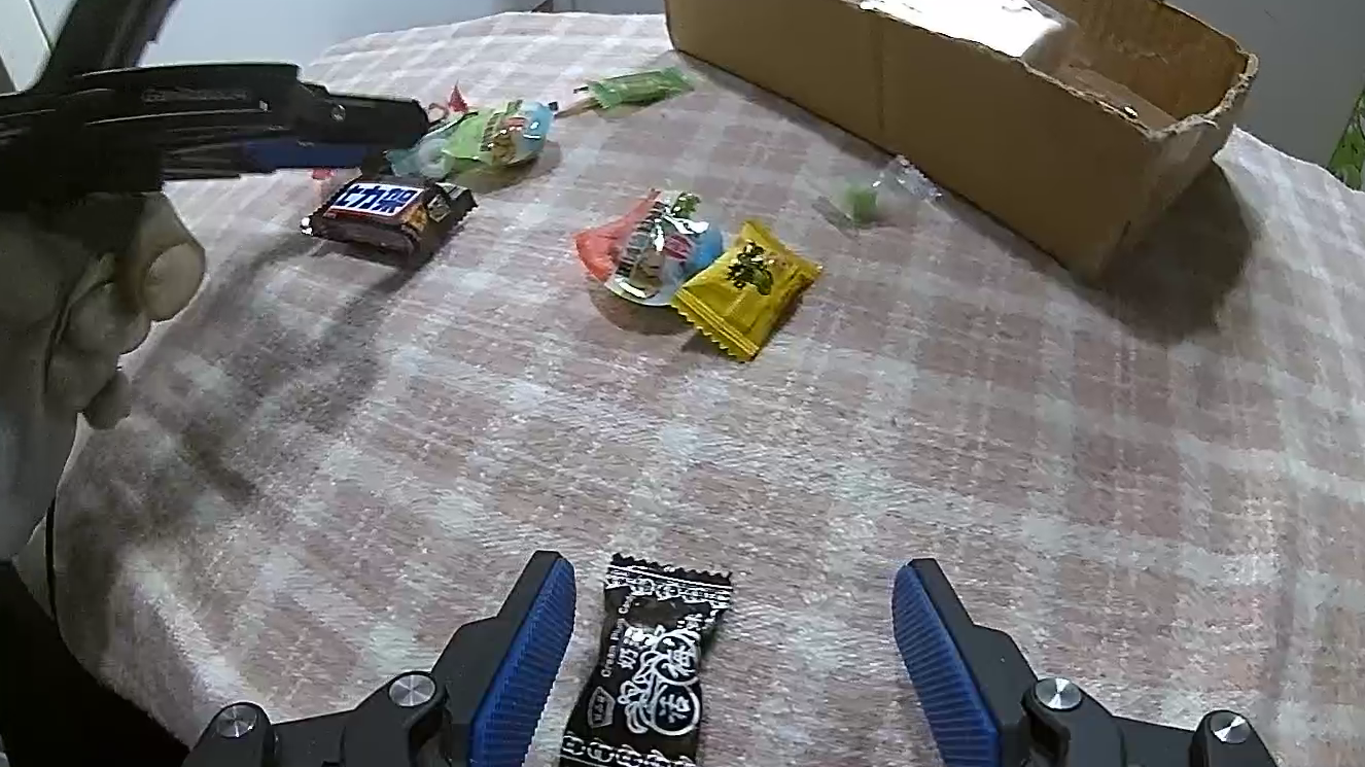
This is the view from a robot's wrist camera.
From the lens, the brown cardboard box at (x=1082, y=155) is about 16 centimetres away.
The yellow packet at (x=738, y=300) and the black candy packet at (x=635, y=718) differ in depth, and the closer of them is the black candy packet.
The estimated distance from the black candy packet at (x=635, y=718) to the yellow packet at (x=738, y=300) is 11 centimetres.
